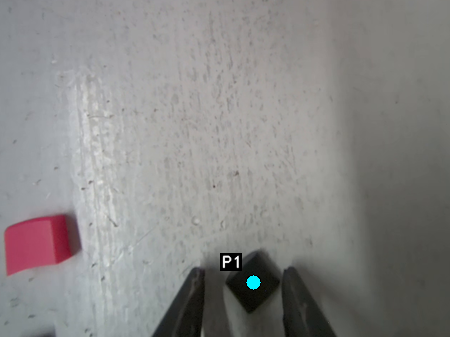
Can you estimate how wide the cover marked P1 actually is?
2.0 cm
